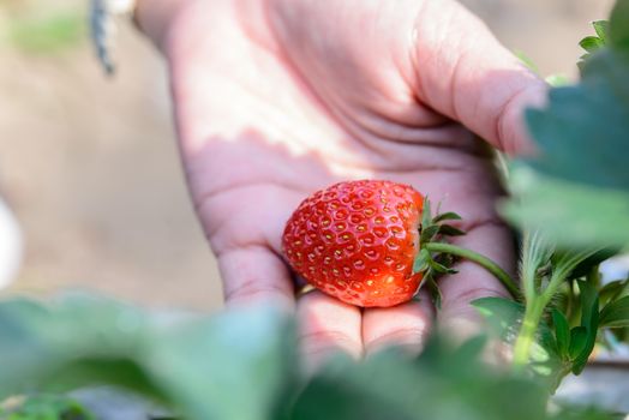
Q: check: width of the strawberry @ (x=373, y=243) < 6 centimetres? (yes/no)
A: yes
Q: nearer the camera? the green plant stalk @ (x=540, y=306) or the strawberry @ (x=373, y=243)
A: the green plant stalk
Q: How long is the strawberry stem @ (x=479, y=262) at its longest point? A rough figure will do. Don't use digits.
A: three centimetres
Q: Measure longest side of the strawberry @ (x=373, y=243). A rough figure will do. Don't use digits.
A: six centimetres
